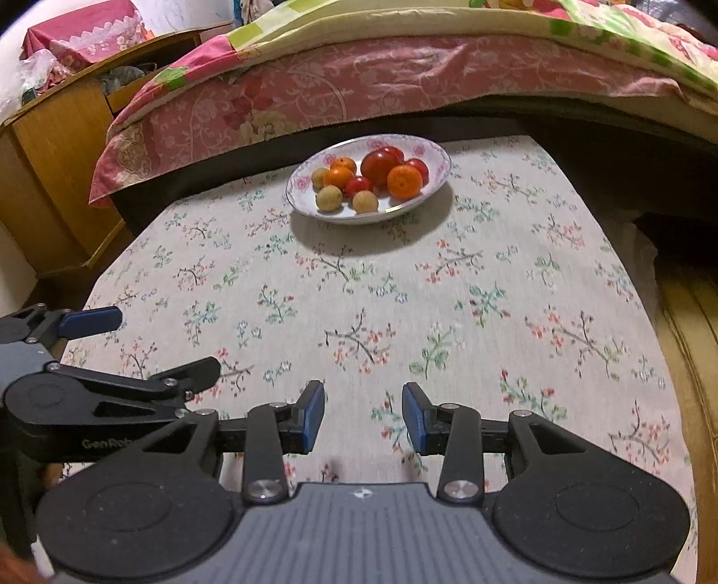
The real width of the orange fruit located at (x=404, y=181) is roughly 3 centimetres.
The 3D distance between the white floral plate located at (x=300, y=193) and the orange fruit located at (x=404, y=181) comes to 12 centimetres.
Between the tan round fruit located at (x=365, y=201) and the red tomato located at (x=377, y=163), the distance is 5 centimetres.
